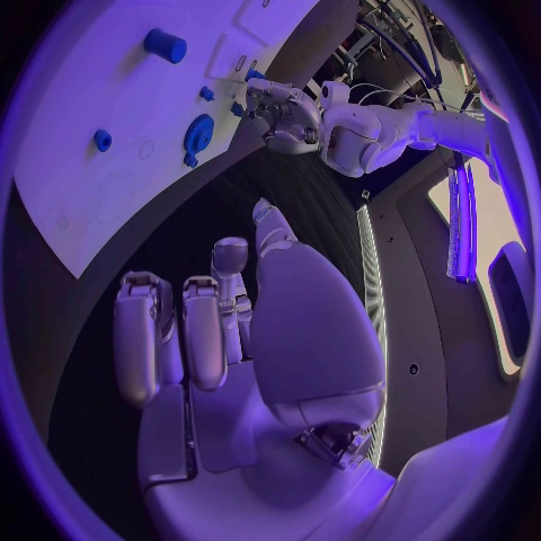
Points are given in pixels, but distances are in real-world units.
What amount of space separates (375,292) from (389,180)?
2.173m

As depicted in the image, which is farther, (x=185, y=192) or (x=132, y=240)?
(x=185, y=192)

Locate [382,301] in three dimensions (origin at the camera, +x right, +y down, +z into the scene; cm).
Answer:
(127.7, 27.5, 136.6)

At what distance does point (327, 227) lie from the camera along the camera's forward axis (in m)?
1.380

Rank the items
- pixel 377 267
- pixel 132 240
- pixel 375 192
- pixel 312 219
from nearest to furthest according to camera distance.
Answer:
pixel 132 240, pixel 312 219, pixel 377 267, pixel 375 192

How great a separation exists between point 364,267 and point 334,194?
0.971 metres

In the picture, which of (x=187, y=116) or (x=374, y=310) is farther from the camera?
(x=374, y=310)

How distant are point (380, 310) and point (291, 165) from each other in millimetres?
1537

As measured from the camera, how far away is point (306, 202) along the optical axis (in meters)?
1.253

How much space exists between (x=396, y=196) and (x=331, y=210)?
65.78 inches

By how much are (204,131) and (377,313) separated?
1.790 m

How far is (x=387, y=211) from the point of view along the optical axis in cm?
206.8

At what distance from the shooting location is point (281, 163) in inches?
47.77

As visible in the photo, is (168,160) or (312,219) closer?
(168,160)

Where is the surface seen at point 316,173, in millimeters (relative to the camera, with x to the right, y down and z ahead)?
(679, -1059, 1843)

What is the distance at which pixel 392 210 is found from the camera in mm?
1968

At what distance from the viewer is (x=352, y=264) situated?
59.97 inches

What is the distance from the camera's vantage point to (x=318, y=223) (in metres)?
1.266

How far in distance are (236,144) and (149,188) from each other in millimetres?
301

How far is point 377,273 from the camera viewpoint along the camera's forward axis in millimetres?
1622

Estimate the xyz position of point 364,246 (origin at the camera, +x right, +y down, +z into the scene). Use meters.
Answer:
(1.509, -0.295, 2.036)

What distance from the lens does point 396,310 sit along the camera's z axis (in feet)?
3.950

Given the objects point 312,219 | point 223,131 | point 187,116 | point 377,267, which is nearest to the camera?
point 187,116
